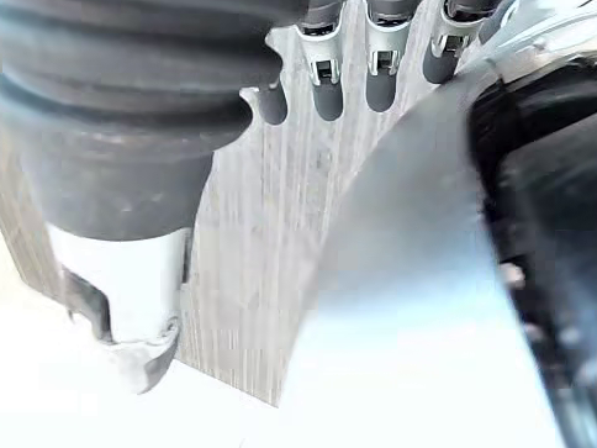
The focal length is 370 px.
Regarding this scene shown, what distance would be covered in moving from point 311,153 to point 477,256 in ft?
2.137

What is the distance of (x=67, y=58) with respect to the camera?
6.3cm

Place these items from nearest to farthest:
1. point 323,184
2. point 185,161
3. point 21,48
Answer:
point 21,48 → point 185,161 → point 323,184

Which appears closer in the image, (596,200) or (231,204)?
(596,200)

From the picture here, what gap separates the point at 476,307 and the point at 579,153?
45 millimetres

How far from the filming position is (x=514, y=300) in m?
0.070

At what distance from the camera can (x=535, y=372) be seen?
0.061 metres

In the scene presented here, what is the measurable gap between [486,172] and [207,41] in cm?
7.5

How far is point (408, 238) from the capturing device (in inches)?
3.49

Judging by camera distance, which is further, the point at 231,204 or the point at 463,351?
the point at 231,204

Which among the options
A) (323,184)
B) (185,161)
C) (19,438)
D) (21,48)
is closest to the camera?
(21,48)

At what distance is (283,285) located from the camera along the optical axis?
902mm

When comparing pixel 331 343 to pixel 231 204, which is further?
pixel 231 204

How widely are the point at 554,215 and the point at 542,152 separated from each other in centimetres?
2.0

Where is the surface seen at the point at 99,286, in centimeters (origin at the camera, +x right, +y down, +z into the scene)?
(-5.4, 1.7, 10.3)

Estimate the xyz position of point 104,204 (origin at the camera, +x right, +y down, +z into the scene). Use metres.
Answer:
(-0.044, -0.005, 0.087)

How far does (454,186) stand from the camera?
0.092 metres

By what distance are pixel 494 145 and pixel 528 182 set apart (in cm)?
3.2

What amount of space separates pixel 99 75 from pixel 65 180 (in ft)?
0.091

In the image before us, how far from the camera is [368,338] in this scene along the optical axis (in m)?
0.078

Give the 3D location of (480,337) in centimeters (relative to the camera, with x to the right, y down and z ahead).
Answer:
(3.3, 2.1, 6.7)

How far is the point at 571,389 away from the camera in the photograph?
6.2 cm

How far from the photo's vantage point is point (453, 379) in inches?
2.59
